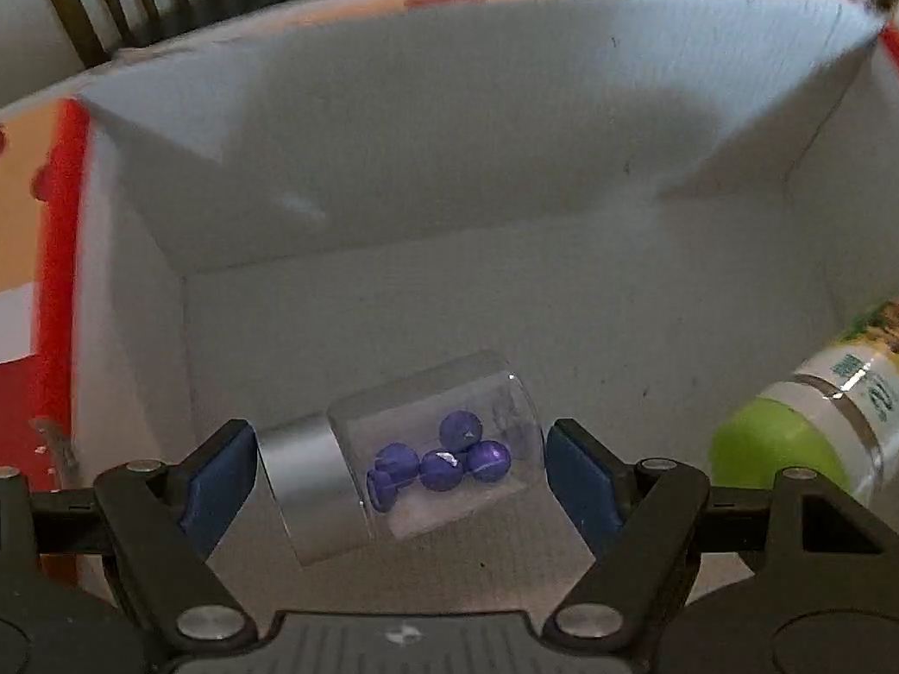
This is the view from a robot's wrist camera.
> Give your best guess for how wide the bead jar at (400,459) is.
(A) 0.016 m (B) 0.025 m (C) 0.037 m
C
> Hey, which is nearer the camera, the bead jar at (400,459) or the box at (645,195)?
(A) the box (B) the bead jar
B
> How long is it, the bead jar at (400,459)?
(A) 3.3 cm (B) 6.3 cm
B
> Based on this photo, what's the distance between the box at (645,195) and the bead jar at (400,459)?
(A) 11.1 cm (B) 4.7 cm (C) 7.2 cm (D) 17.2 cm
D
